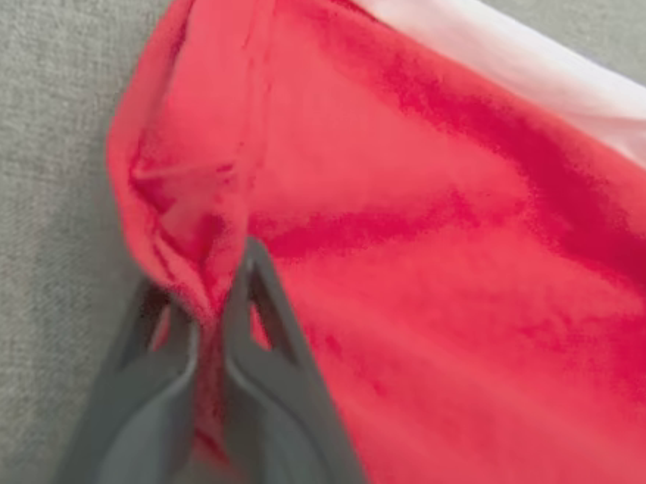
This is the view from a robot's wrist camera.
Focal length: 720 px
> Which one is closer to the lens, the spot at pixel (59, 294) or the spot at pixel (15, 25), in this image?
The spot at pixel (59, 294)
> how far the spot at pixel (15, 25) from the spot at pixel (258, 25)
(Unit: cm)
~5 centimetres
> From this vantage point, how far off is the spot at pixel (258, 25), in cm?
~16 centimetres
